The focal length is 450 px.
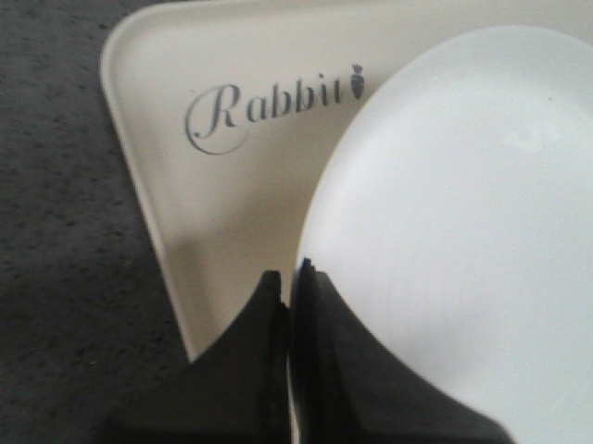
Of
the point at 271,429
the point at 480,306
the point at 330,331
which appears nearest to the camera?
the point at 271,429

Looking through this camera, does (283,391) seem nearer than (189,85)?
Yes

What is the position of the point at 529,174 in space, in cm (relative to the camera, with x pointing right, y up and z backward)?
(9.0, 1.1, -17.8)

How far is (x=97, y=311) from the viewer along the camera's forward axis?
0.173m

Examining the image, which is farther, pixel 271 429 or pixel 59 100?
pixel 59 100

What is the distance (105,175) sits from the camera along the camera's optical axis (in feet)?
0.607

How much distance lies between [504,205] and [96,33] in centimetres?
18.3

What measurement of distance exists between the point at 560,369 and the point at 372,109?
13.0 cm

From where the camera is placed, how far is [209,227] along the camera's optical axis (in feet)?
0.633

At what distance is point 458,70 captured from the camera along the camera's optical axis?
0.163 m

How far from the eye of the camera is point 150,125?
0.638 ft

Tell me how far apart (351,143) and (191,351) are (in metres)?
0.099

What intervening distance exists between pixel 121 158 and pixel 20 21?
0.069 meters

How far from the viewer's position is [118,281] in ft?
0.583

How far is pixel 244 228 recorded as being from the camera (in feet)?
0.648

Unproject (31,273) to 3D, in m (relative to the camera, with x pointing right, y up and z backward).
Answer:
(-0.097, -0.026, -0.168)

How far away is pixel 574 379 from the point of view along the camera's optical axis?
0.185 metres

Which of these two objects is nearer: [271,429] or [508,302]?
[271,429]

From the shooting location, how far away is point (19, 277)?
16.6 centimetres

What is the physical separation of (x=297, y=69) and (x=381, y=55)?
2.05 inches

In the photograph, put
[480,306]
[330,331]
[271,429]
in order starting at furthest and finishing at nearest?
[480,306]
[330,331]
[271,429]

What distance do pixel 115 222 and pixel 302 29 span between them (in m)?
0.133

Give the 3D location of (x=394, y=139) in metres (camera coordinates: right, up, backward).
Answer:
(0.034, 0.022, -0.158)
